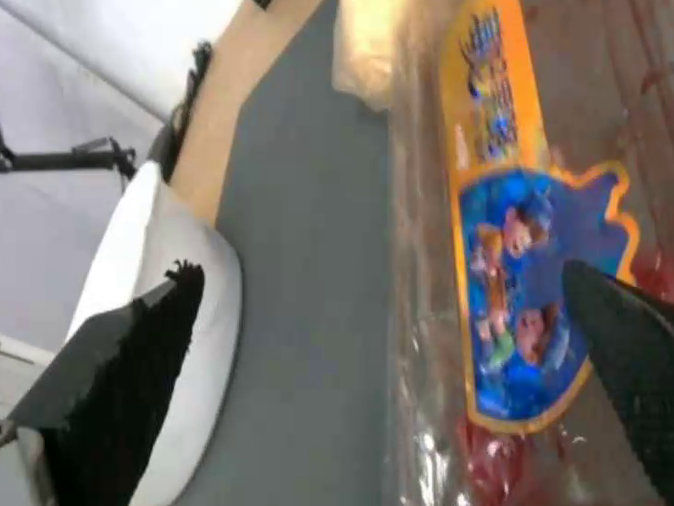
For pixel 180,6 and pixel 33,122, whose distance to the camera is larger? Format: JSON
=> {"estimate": "pixel 33,122"}
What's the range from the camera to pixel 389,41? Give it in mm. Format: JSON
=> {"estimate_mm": 245}
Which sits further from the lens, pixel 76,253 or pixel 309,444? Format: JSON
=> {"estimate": "pixel 76,253"}
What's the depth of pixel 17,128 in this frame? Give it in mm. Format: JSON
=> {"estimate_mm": 967}
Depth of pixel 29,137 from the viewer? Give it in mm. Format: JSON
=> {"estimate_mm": 979}
